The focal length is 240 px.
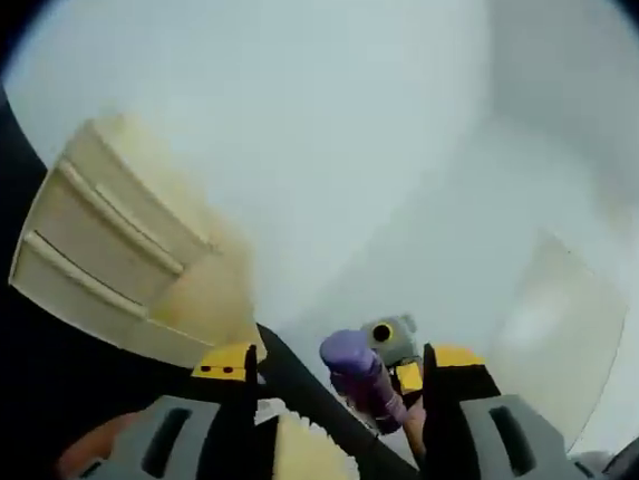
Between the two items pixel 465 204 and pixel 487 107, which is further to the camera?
pixel 487 107

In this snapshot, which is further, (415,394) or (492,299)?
(492,299)

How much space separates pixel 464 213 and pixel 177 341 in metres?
0.875

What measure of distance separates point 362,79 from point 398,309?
623 millimetres

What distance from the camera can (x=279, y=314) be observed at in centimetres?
70.9

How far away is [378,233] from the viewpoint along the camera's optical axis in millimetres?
800

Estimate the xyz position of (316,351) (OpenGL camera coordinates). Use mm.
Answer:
(-14, -339, -669)

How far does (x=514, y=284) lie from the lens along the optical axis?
55.1 centimetres

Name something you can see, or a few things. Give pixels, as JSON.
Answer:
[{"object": "purple bottle", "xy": [359, 377]}, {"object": "yellow fringed cloth", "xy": [309, 464]}]

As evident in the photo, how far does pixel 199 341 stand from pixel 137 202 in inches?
6.39

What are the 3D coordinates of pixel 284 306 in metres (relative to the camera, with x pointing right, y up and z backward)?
(-0.108, -0.203, -0.703)

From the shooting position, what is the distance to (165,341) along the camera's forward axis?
182 millimetres

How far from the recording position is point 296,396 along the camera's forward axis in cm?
40.3

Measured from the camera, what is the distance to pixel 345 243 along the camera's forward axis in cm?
72.3

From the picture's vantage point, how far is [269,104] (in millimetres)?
350

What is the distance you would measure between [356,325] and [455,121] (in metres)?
0.849

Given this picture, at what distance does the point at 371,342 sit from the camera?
275mm

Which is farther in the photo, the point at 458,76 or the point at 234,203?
the point at 458,76
